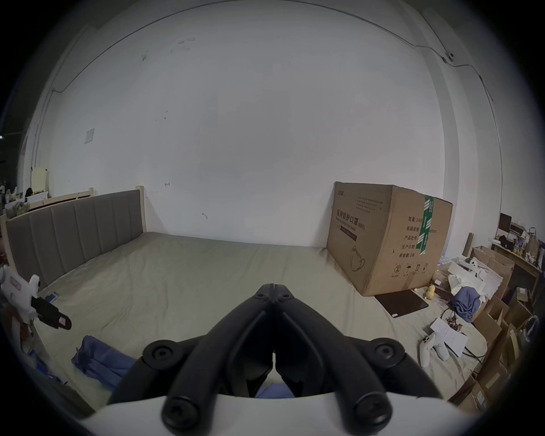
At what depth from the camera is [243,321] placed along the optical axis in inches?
2.68

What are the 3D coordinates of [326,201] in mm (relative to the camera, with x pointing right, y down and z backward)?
(395, -122, -1125)

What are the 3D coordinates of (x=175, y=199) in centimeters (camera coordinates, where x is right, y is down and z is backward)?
(-74.0, -14.4, -109.2)

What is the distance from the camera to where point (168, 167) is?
1034mm

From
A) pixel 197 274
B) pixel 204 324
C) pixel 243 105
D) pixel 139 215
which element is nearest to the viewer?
pixel 204 324

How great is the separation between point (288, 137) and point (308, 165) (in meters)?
0.241

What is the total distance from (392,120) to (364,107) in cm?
29.9

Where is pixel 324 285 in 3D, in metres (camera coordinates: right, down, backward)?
(0.241, 0.312, -0.689)

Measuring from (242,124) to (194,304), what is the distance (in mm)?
1086

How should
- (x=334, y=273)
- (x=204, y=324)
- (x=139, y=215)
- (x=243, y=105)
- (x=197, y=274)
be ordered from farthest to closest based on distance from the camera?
(x=139, y=215)
(x=243, y=105)
(x=334, y=273)
(x=197, y=274)
(x=204, y=324)

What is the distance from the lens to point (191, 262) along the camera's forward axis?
76.4cm

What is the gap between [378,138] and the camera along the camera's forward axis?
100.4cm

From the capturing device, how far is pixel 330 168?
1070 millimetres

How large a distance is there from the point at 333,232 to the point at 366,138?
0.781 metres

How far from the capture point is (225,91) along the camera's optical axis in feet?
3.024

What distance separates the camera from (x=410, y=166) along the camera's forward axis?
3.436 ft

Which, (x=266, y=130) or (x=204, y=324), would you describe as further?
(x=266, y=130)

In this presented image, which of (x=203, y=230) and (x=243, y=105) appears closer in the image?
(x=243, y=105)

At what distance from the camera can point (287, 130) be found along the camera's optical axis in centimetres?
100.5

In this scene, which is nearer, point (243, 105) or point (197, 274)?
point (197, 274)

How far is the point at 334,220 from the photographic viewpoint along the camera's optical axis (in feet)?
3.555

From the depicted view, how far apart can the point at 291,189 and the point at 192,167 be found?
73.8 cm

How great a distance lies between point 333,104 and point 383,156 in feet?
1.852
